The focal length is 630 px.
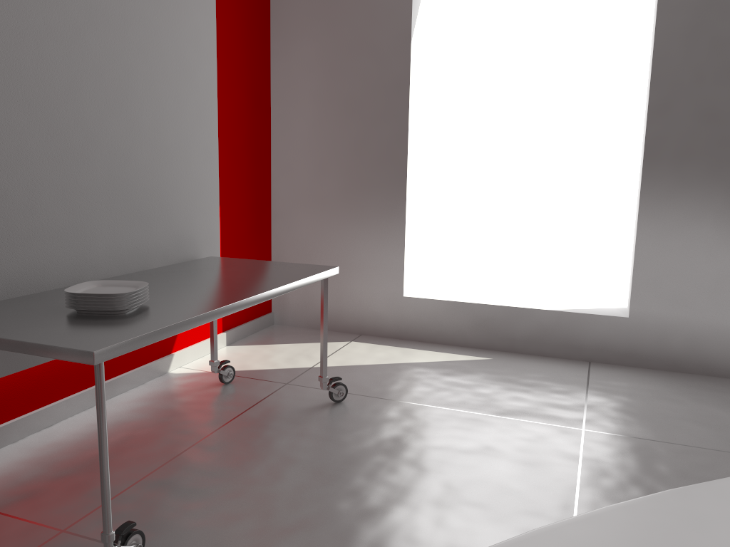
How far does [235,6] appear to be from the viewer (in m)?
3.88

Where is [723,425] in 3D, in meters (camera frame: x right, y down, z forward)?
(1.66, 0.71, 2.93)

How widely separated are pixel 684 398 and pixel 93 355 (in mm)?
2919

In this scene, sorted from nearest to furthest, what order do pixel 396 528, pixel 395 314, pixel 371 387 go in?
pixel 396 528, pixel 371 387, pixel 395 314

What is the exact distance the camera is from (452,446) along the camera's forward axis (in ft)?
8.69

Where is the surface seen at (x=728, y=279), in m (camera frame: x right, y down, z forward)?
(2.03, 0.03, 3.54)

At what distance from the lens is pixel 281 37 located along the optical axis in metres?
4.27

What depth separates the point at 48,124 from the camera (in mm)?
2303

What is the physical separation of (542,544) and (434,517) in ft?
5.79

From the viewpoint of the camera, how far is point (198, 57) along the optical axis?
310 cm

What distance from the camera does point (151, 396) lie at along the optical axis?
315cm

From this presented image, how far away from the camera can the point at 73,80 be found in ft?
7.86

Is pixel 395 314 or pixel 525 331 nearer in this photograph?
pixel 525 331

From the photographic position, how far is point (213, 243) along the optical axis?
3340mm

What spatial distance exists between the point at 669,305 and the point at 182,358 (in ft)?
9.28

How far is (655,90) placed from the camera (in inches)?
139

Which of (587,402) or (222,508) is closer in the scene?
(222,508)

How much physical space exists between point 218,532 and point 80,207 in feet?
4.41

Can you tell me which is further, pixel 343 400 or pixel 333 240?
pixel 333 240

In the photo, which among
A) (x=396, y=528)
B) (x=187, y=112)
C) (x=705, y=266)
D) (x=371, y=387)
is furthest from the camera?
(x=705, y=266)

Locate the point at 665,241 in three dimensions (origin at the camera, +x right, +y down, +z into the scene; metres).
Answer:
(1.72, -0.18, 3.62)

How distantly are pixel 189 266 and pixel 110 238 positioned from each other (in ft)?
1.26

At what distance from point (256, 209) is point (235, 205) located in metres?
0.27
